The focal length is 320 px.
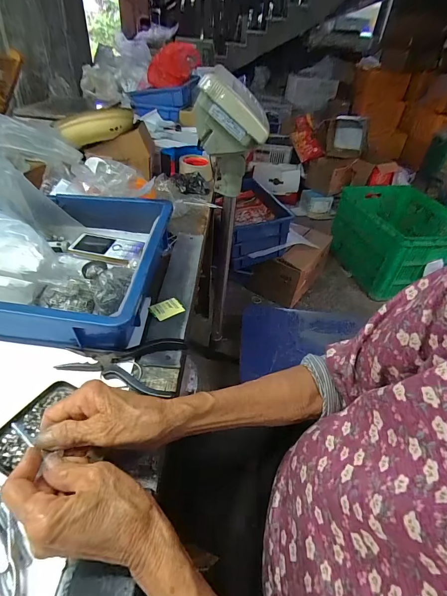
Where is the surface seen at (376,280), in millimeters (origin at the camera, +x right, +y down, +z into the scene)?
(840, -94, 1743)

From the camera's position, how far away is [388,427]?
0.234 metres

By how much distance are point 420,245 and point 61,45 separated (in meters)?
2.060

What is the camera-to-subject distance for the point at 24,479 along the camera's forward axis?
0.219 meters

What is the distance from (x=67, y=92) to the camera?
5.224 feet

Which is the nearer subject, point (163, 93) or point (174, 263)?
point (174, 263)

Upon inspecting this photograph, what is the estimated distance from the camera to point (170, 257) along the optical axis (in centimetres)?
60.1

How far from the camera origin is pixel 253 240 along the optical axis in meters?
1.323

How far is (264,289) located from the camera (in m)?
1.585

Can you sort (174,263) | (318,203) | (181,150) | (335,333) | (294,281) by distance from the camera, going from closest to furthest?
(174,263) < (181,150) < (335,333) < (294,281) < (318,203)

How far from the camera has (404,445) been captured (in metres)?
0.218

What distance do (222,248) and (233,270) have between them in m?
0.162

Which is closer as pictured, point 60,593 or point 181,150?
point 60,593

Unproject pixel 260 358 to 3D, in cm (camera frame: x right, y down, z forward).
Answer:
(13.1, 21.3, 111.8)

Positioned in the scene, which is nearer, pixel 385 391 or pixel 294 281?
pixel 385 391

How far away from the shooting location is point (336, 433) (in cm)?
28.1

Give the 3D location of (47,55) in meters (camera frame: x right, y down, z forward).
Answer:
(-0.862, -1.188, 1.555)

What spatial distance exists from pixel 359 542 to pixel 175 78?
2.108 meters

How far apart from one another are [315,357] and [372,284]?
1558mm

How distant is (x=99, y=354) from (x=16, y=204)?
0.307 m

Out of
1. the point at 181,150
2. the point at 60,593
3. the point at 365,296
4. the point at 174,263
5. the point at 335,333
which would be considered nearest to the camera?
the point at 60,593

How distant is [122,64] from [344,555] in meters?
2.391

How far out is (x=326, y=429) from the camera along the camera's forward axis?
0.968 ft
